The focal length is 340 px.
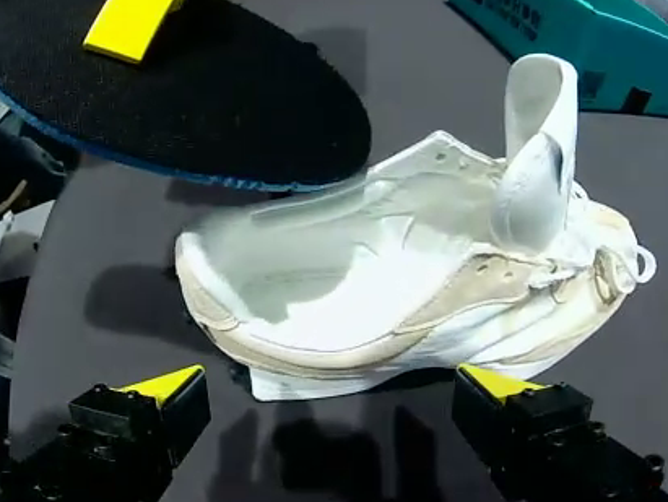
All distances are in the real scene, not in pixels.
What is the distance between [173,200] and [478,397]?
11.41 inches

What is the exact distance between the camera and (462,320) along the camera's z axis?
0.422 feet

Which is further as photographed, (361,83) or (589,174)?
(361,83)

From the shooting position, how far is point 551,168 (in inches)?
3.43

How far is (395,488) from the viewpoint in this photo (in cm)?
16.4

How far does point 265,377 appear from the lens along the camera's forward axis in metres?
0.180

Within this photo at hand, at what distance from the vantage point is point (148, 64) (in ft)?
0.275

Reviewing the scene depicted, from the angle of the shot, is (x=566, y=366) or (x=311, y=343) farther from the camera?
(x=566, y=366)

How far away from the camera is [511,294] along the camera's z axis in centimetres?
12.7

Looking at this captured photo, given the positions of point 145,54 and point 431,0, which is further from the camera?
point 431,0

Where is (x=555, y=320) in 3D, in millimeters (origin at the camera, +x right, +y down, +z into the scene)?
(121, 39, 159)

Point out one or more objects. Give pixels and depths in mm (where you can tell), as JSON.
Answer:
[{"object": "insole", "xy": [210, 95], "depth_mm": 95}, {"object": "shoe", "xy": [390, 283]}]

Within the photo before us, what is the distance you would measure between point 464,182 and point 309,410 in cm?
15.5

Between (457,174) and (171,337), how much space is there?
0.697 feet

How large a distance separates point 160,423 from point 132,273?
221 millimetres

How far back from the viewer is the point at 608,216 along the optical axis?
6.68 inches

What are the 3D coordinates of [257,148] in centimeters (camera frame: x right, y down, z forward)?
(-2.3, -3.1, 10.1)

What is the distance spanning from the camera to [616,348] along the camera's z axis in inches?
7.34
